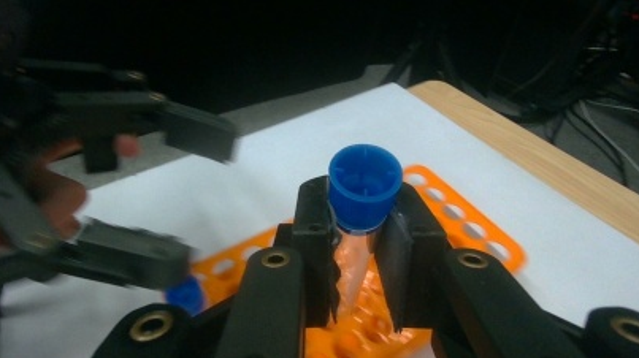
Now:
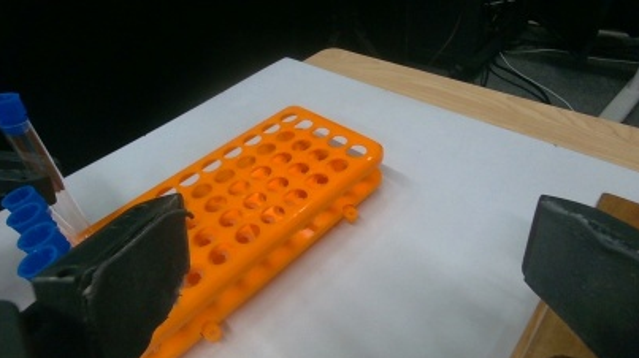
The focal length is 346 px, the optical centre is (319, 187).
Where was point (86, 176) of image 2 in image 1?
[178, 172]
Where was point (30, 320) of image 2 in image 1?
on the gripper
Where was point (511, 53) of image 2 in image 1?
[594, 103]
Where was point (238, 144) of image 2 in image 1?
hidden
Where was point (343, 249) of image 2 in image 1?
hidden
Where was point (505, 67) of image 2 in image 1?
[583, 117]
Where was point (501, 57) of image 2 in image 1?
[580, 106]
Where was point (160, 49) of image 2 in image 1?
[246, 23]
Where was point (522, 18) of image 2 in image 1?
[617, 69]
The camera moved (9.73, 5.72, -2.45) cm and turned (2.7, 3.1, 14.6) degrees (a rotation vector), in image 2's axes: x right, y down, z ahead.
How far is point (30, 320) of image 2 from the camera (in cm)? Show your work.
Same point in image 1: it moves with the camera, so can't triangulate
Estimated depth ≈ 5.5 cm
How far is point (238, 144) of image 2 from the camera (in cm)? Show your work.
Same point in image 1: hidden, so can't triangulate
Estimated depth ≈ 31.8 cm
